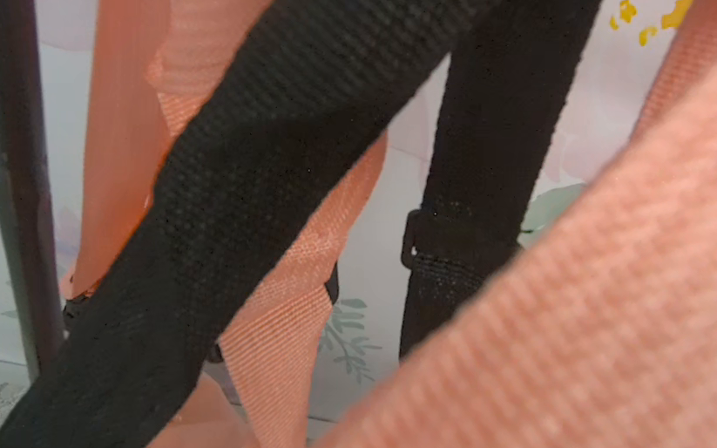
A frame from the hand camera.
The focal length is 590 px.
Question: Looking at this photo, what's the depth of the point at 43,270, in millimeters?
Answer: 169 millimeters

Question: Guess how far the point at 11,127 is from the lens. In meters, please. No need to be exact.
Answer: 0.13 meters

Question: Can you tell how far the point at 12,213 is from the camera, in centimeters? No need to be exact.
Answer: 15 centimeters

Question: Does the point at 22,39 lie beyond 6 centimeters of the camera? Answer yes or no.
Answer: yes

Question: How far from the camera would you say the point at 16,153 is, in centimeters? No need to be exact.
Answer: 14 centimeters

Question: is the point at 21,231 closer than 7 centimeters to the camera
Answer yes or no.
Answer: no

